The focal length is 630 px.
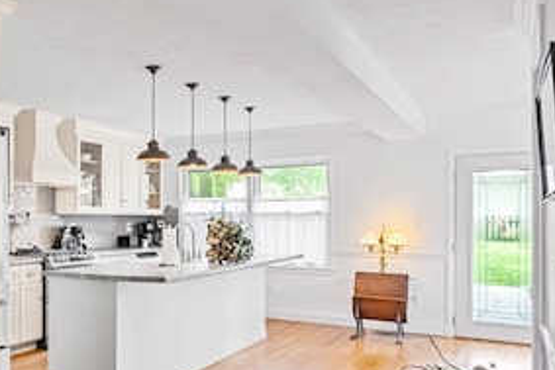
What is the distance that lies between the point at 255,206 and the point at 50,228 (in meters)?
2.66

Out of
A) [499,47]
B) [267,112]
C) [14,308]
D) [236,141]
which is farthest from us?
[236,141]

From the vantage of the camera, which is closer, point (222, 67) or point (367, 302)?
point (222, 67)

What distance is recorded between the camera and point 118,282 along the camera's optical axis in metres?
4.13

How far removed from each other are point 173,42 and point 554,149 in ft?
8.94

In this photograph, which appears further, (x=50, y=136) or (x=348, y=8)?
(x=50, y=136)

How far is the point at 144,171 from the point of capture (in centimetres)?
830

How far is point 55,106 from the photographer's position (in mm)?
5967

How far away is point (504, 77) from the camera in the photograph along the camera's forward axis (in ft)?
17.9

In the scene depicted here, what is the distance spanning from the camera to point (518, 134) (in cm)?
705

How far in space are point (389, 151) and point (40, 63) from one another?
4.40m

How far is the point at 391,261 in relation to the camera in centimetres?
747

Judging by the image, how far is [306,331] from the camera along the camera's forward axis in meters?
7.14

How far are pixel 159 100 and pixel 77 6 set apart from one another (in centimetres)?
262

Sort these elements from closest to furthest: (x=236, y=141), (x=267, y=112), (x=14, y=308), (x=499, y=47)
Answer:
1. (x=499, y=47)
2. (x=14, y=308)
3. (x=267, y=112)
4. (x=236, y=141)

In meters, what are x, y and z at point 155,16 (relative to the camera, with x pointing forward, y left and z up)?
(3.46, 0.68, 0.94)

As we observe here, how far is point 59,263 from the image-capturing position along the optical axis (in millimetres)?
6332

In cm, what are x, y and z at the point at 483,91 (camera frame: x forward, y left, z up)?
(596, -170, 80)

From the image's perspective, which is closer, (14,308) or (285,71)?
(285,71)

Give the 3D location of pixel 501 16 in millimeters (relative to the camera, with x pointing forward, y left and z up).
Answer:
(3894, -1199, 937)

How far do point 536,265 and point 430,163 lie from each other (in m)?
4.26

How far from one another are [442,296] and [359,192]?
1.44 meters

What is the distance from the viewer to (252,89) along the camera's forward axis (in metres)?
5.47
